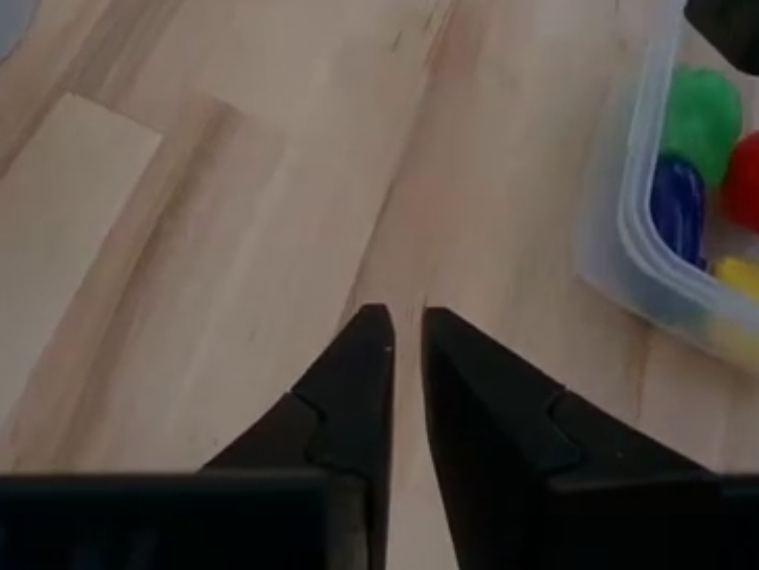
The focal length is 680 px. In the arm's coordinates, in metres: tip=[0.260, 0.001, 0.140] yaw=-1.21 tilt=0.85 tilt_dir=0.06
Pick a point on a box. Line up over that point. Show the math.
Box: at (687, 295)
Spot straight below the gripper: (242, 459)
Gap right in the picture ≈ 0.148 m
Gap up in the picture ≈ 0.054 m
Picture right, in the arm's axes = (cos(yaw), sin(yaw)) = (cos(-1.21), sin(-1.21)) = (0.353, -0.936)
Picture up, in the arm's axes = (-sin(yaw), cos(yaw)) = (0.936, 0.353)
Move = gap right * picture right + gap up * picture up = 0.148 * (0.353, -0.936) + 0.054 * (0.936, 0.353) = (0.103, -0.119) m
Target = tip + move = (0.260, 0.001) + (0.103, -0.119) = (0.363, -0.118) m
Length of the move = sqrt(0.103^2 + (-0.119)^2) = 0.157 m
Already lined up (within 0.02 m)? 0.157 >= 0.02, so no
